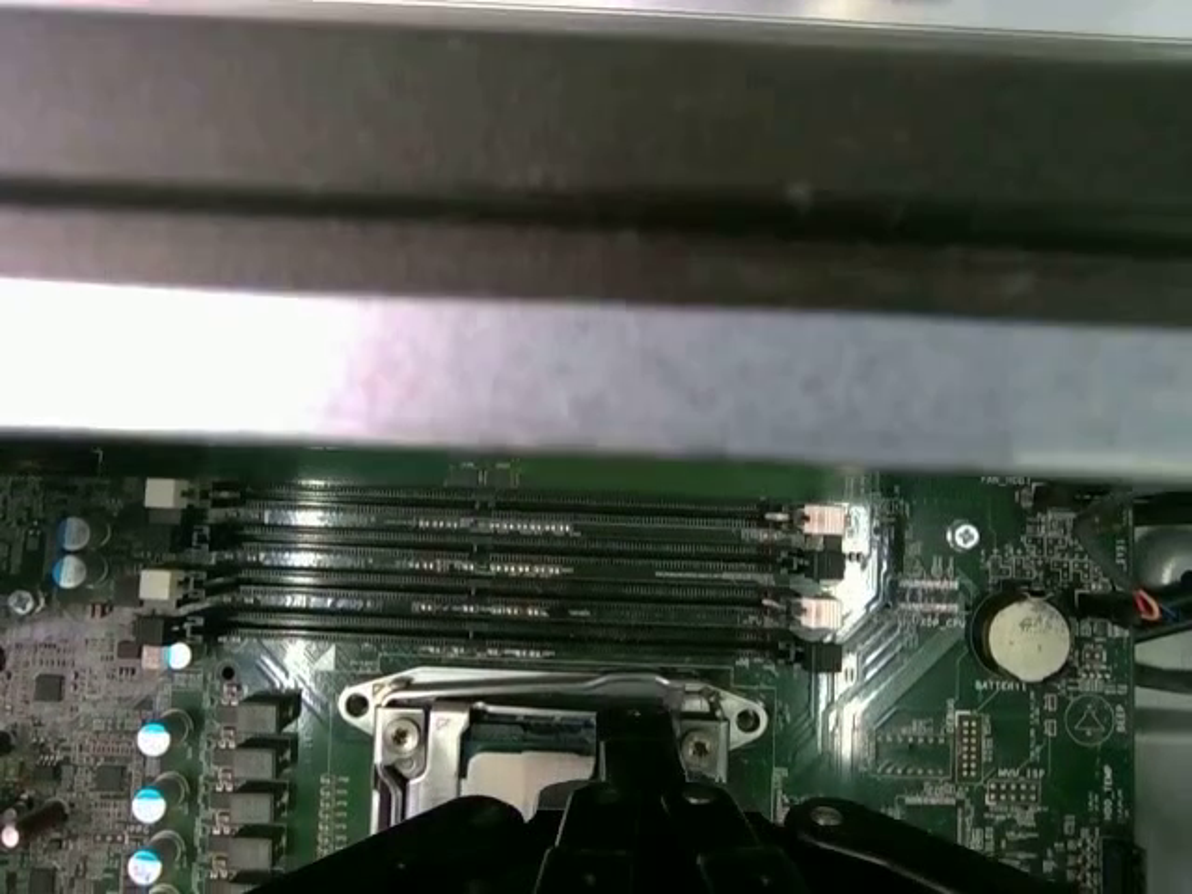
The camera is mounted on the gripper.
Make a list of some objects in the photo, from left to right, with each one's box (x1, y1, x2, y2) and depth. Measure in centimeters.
green motherboard: [0, 449, 1134, 894], 16.5 cm
silver metal bar: [0, 279, 1192, 479], 3.1 cm
cylindrical capacitor: [50, 553, 108, 590], 17.0 cm
cylindrical capacitor: [56, 516, 112, 553], 17.1 cm
cylindrical capacitor: [127, 831, 184, 887], 16.6 cm
cylindrical capacitor: [132, 771, 188, 825], 16.7 cm
cylindrical capacitor: [136, 710, 194, 758], 16.8 cm
black memory slot: [199, 609, 793, 657], 17.7 cm
black memory slot: [203, 585, 786, 628], 17.7 cm
black memory slot: [209, 499, 775, 540], 17.7 cm
black memory slot: [218, 546, 782, 583], 17.7 cm
black memory slot: [224, 482, 767, 520], 17.8 cm
black memory slot: [237, 568, 771, 607], 17.8 cm

